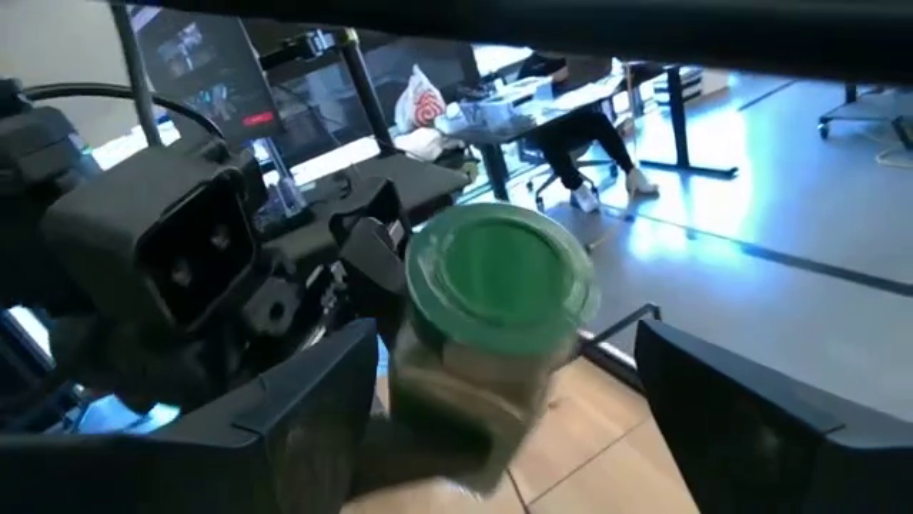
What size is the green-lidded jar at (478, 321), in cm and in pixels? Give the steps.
Physical size ≈ 6.6 cm
Edge pixels: (422, 427), (536, 213)
Size in the image = √((536 − 422)² + (427 − 213)²) = 242 px
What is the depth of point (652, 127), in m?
3.234
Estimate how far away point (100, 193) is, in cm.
14.3
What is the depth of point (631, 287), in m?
2.191
